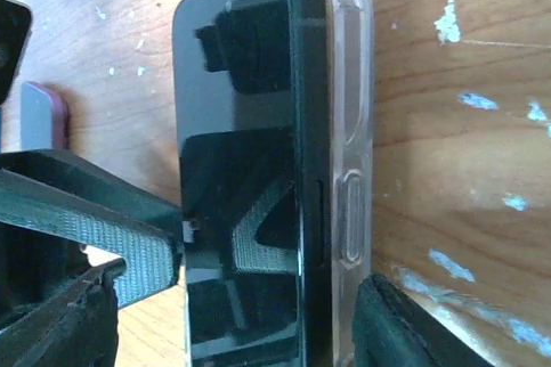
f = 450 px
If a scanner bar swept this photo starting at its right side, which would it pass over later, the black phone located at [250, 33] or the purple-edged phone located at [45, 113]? the purple-edged phone
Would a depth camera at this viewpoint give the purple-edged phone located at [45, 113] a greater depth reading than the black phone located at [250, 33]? yes
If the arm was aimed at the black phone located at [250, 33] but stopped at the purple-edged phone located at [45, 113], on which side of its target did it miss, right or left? left
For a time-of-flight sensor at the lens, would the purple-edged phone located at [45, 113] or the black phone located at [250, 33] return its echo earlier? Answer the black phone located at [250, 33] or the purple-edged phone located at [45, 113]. the black phone
